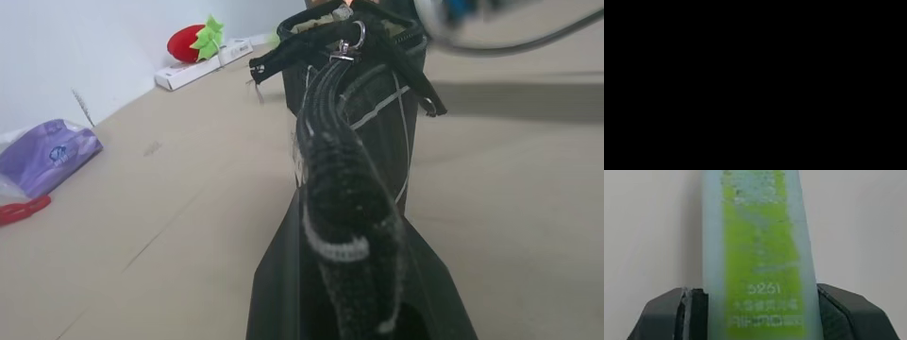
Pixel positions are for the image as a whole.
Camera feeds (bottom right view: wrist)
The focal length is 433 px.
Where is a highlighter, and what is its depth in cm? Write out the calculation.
Location: (756, 216)
Edge pixels: (701, 212), (804, 206)
Apparent span = sqrt((804 - 701)^2 + (212 - 206)^2) = 103 px
Real span ≈ 2.4 cm
Distance from the camera = focal length * real span / apparent span = 433 * 2.4 / 103 = 10.1 cm
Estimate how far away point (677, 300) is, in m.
0.085
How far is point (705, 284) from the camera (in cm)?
9.2
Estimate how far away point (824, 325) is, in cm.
8.5
